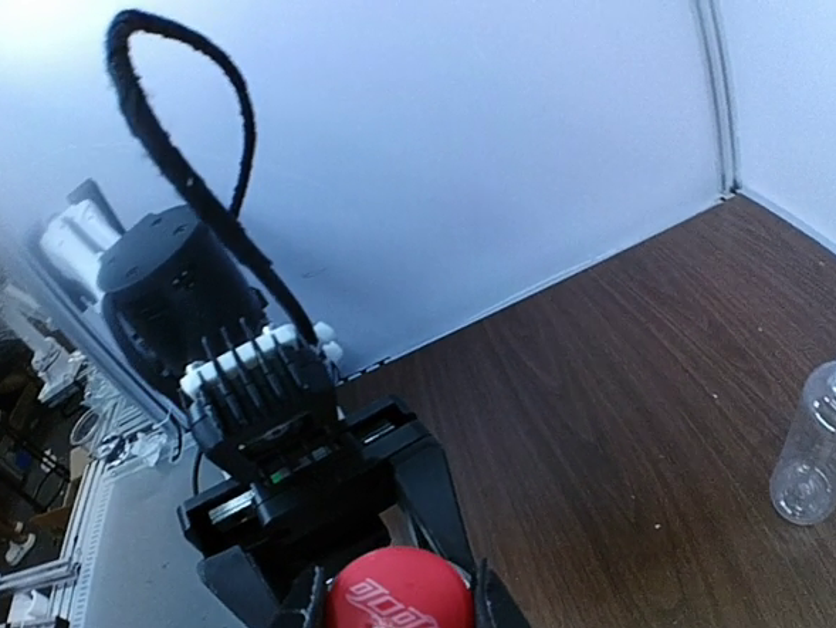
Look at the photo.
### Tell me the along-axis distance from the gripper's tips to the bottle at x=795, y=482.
13.8 centimetres.

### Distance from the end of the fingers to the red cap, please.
1.8 centimetres.

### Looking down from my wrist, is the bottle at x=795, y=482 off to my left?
No.

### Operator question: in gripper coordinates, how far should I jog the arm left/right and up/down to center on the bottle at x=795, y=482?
30.8 centimetres to the right, then 12.0 centimetres down.

